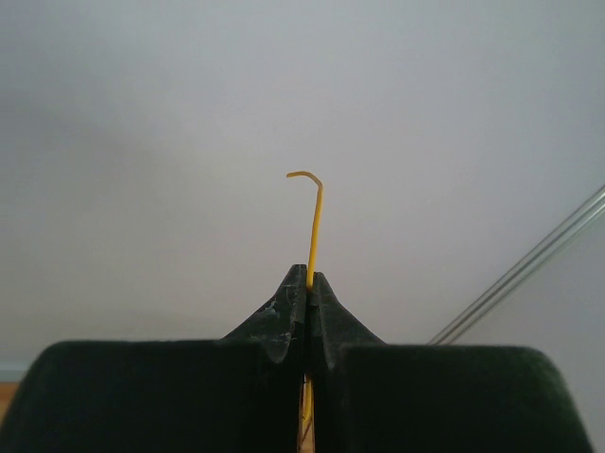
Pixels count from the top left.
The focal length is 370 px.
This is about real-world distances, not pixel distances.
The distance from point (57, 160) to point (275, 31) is 11.1 inches.
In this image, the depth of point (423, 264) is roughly 30.3 inches.
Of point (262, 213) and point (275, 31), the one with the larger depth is point (262, 213).
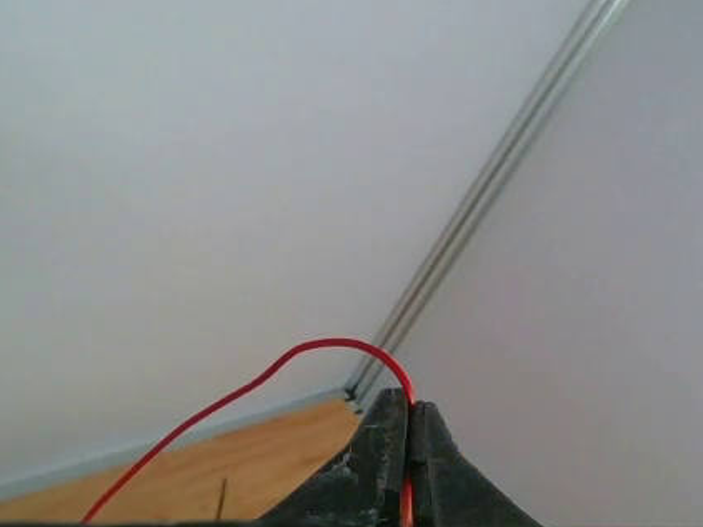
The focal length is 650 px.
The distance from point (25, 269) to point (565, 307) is 26.8 inches.
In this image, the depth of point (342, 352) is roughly 42.2 inches.
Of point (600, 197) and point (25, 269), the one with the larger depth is point (600, 197).
